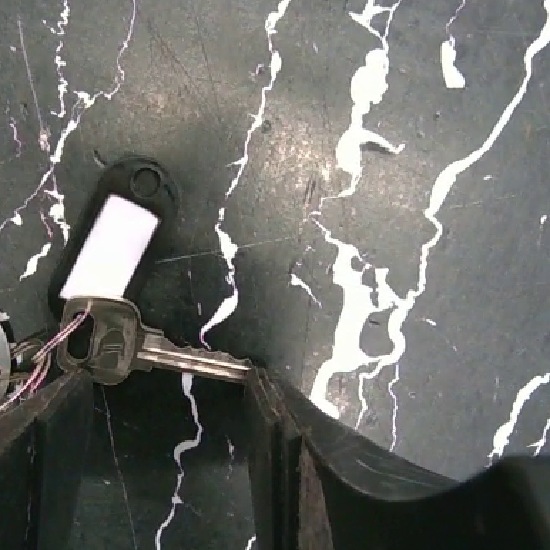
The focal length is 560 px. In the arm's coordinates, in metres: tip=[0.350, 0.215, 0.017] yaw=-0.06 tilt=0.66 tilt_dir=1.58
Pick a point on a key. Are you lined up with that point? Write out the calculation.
Key: at (126, 345)
Going straight down, the gripper lands at: (167, 375)
Gap right in the picture ≈ -0.011 m
Gap up in the picture ≈ 0.009 m
Picture right, in the arm's axes = (cos(yaw), sin(yaw)) = (cos(-0.06), sin(-0.06)) = (0.998, -0.060)
Picture up, in the arm's axes = (-sin(yaw), cos(yaw)) = (0.060, 0.998)
Move = gap right * picture right + gap up * picture up = -0.011 * (0.998, -0.060) + 0.009 * (0.060, 0.998) = (-0.010, 0.010) m
Goal = tip + move = (0.350, 0.215) + (-0.010, 0.010) = (0.340, 0.225) m
Length of the move = sqrt((-0.010)^2 + 0.010^2) = 0.014 m
Lined up (within 0.02 m)? 0.014 < 0.02, so yes
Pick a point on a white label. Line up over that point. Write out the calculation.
White label: at (121, 231)
Going straight down, the gripper lands at: (167, 375)
Gap right in the picture ≈ -0.012 m
Gap up in the picture ≈ 0.038 m
Picture right, in the arm's axes = (cos(yaw), sin(yaw)) = (cos(-0.06), sin(-0.06)) = (0.998, -0.060)
Picture up, in the arm's axes = (-sin(yaw), cos(yaw)) = (0.060, 0.998)
Move = gap right * picture right + gap up * picture up = -0.012 * (0.998, -0.060) + 0.038 * (0.060, 0.998) = (-0.010, 0.039) m
Goal = tip + move = (0.350, 0.215) + (-0.010, 0.039) = (0.340, 0.254) m
Length of the move = sqrt((-0.010)^2 + 0.039^2) = 0.040 m
Lined up already (within 0.02 m)? 0.040 >= 0.02, so no
